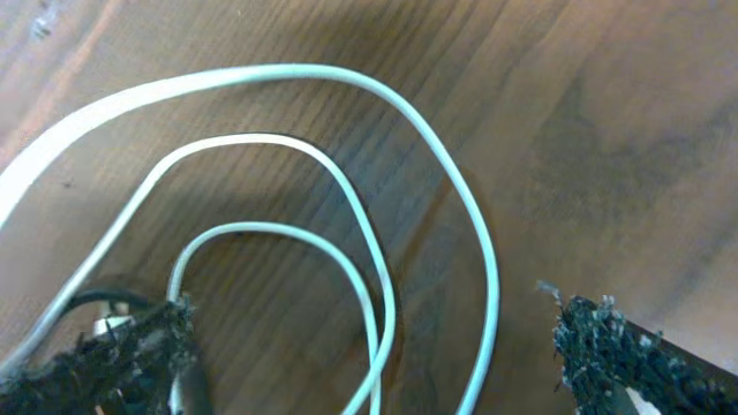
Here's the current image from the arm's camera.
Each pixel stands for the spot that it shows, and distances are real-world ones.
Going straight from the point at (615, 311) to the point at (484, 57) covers 3 inches.
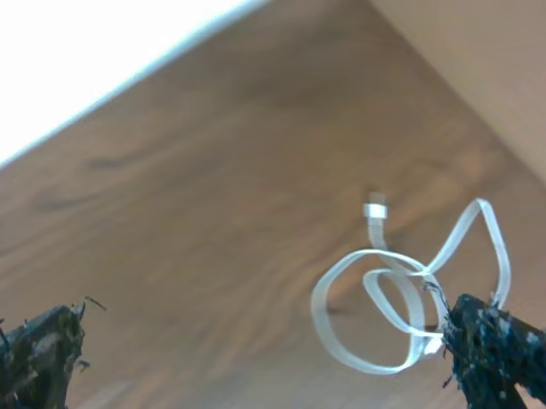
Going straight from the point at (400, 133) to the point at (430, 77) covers 3 inches.
